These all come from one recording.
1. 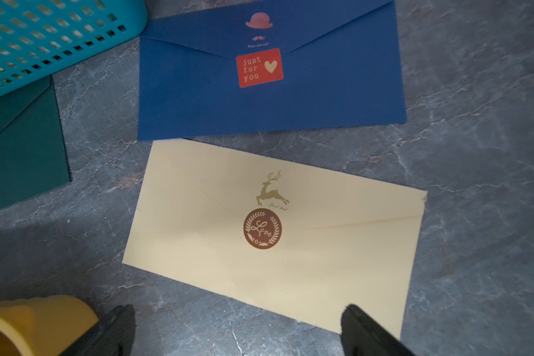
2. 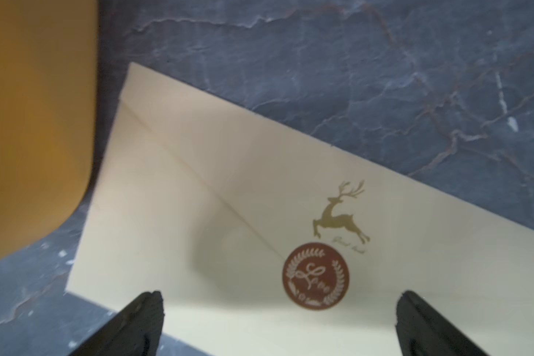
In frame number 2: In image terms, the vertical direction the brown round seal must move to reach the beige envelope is up.
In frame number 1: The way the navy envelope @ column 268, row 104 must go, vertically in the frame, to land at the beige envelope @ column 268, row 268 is down.
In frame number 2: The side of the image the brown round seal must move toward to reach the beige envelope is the left.
